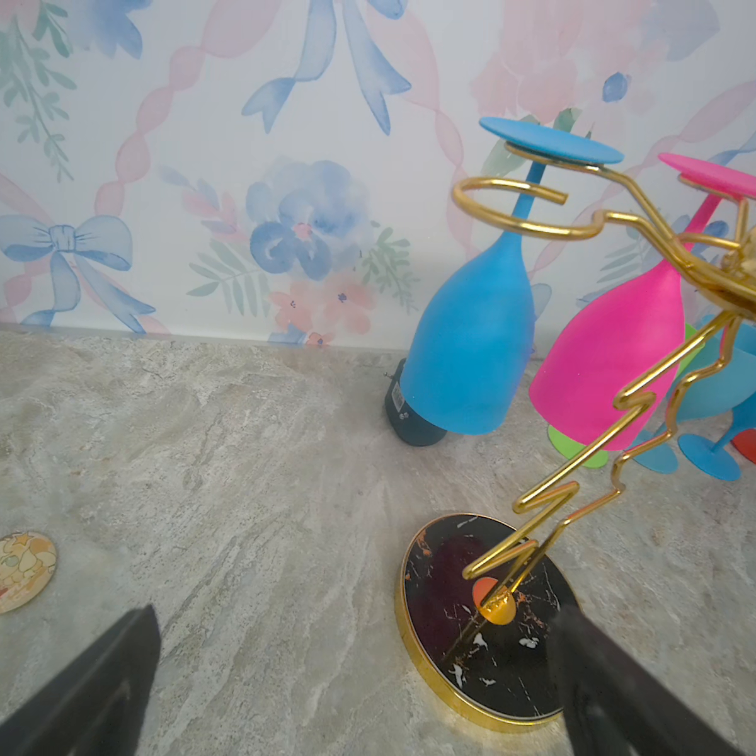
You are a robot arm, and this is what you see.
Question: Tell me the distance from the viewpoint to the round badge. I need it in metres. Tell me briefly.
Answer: Roughly 0.307 m.

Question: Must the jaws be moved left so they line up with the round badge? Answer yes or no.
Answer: Yes

